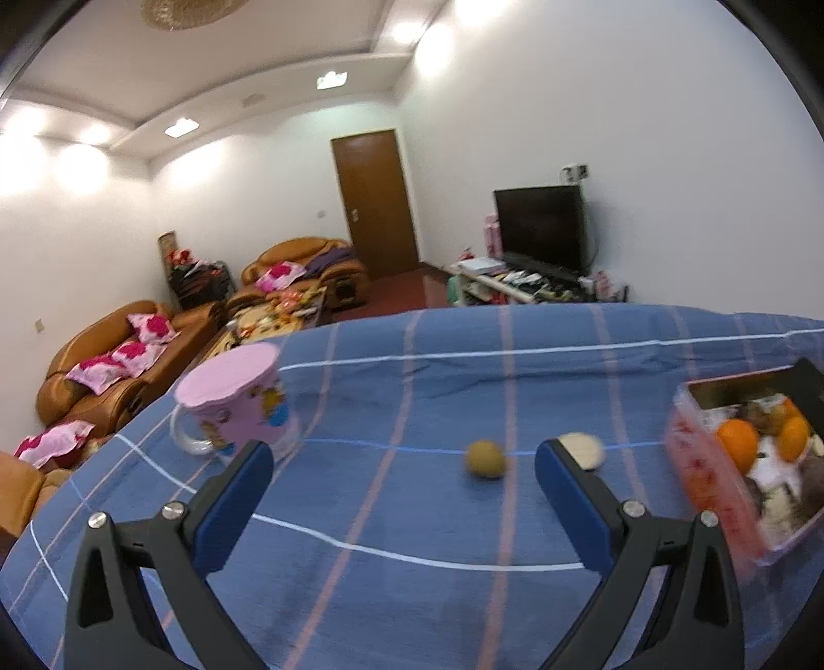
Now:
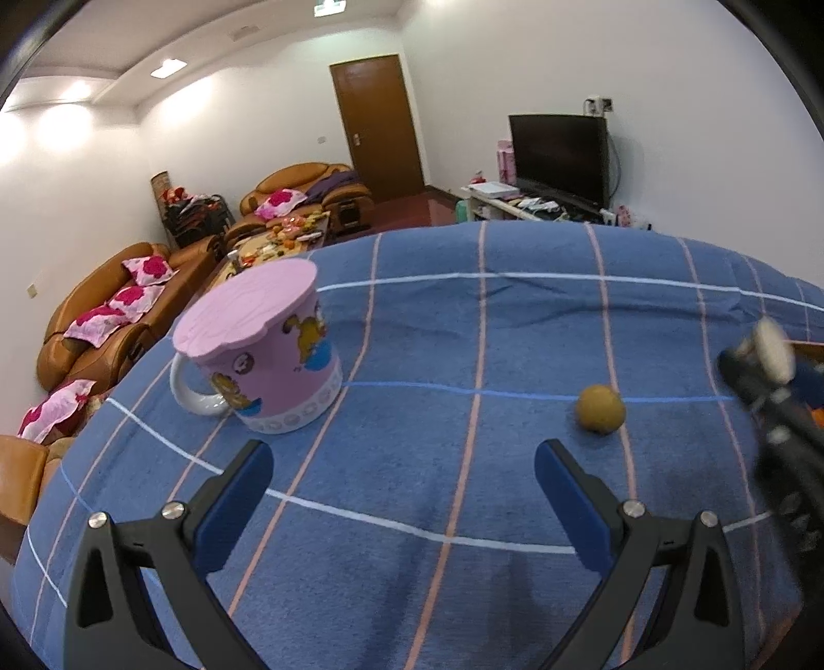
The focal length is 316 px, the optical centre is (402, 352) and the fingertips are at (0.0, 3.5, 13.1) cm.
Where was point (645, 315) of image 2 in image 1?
[549, 379]
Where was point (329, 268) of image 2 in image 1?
[293, 351]
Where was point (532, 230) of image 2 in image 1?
[458, 315]
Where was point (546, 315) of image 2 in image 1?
[458, 387]
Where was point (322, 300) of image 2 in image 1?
[283, 376]
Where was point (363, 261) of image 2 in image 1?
[321, 345]
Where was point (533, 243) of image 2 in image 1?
[455, 327]
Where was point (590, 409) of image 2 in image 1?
[474, 461]
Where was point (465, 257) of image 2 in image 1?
[397, 343]
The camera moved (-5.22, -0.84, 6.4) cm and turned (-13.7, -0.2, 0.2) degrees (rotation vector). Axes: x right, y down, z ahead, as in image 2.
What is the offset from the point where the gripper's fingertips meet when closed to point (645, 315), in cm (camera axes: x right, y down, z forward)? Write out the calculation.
Match in image 1: (549, 379)
Lens distortion: too large to triangulate
Estimated depth ≈ 17.7 cm
Right of the camera ≈ 17.5 cm
Down from the camera ≈ -2.7 cm
From the fingertips = (right, down, depth) − fingertips = (17.5, -2.7, 17.7) − (0.0, 3.5, 13.1) = (17.5, -6.2, 4.6) cm
Between the fingers? no
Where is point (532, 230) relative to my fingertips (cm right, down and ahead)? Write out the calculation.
Match in image 1: (458, 315)
Lens distortion: too large to triangulate
Estimated depth ≈ 22.2 cm
Right of the camera ≈ 10.2 cm
Down from the camera ≈ -9.7 cm
From the fingertips = (right, down, depth) − fingertips = (10.2, -9.7, 22.2) − (0.0, 3.5, 13.1) = (10.2, -13.2, 9.1) cm
Between the fingers? no
